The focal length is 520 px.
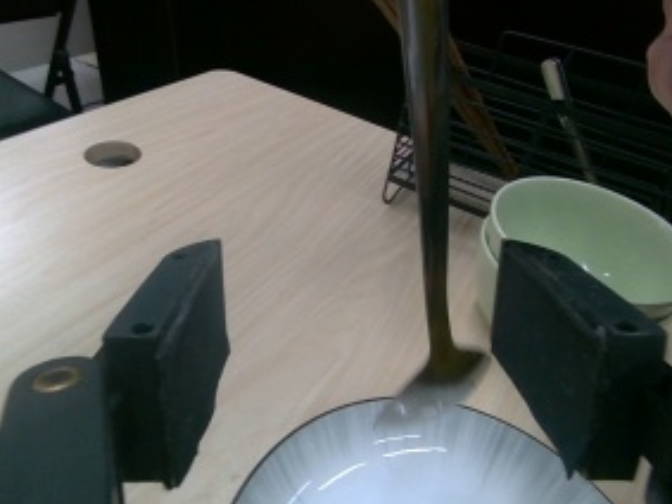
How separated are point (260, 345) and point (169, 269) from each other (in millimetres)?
236

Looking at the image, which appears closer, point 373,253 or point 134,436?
point 134,436

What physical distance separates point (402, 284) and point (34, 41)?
64.94 inches

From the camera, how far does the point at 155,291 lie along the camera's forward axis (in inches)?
3.09

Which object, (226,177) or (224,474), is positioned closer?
(224,474)

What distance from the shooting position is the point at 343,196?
463mm

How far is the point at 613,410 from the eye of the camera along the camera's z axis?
73 mm

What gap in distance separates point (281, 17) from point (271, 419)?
1244 mm

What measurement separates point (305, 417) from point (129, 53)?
1448 mm

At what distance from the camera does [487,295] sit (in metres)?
0.33

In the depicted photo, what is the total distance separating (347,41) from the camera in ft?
4.06

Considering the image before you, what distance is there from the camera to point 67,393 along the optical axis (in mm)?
61

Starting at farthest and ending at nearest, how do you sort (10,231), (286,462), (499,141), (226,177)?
(226,177)
(499,141)
(10,231)
(286,462)

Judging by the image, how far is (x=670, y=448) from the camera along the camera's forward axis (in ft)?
0.22

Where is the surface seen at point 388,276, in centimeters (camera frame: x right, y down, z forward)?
(3.8, 1.8, 38.5)

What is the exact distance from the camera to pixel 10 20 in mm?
845

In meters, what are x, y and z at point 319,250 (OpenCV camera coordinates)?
(-0.013, -0.001, 0.397)

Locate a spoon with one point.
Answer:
(428, 174)
